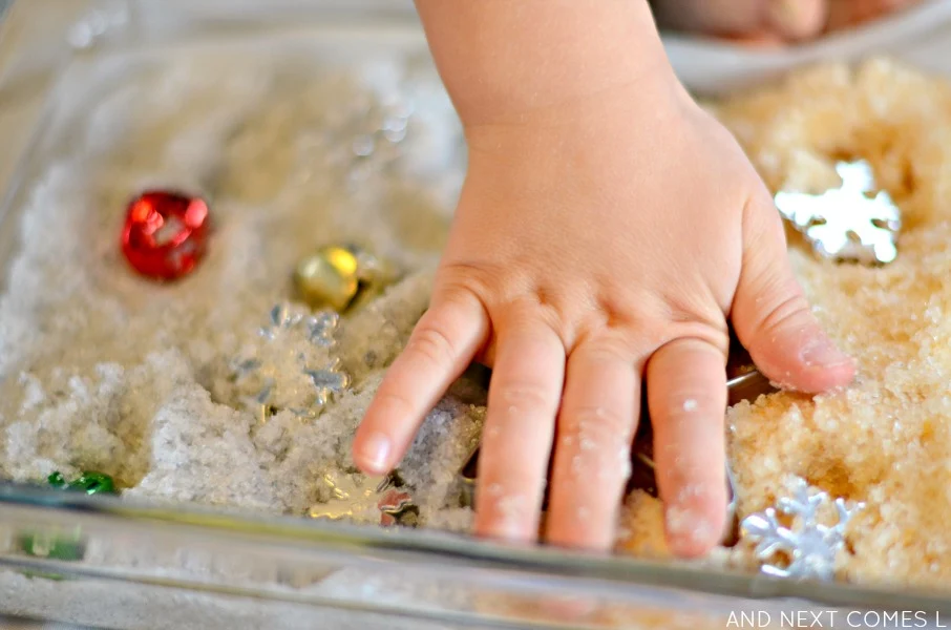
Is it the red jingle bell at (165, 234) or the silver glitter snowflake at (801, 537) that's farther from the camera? The red jingle bell, I'd say.
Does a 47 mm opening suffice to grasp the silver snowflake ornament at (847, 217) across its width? Yes
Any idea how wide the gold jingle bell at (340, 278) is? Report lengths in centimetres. My estimate is 1.4 cm.
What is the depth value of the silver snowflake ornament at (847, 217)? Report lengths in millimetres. About 287 mm from the camera.
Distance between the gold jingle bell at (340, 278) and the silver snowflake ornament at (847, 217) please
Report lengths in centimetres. Best guess: 11.2 cm.
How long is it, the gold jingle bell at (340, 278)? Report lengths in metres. It's about 0.022 m long.
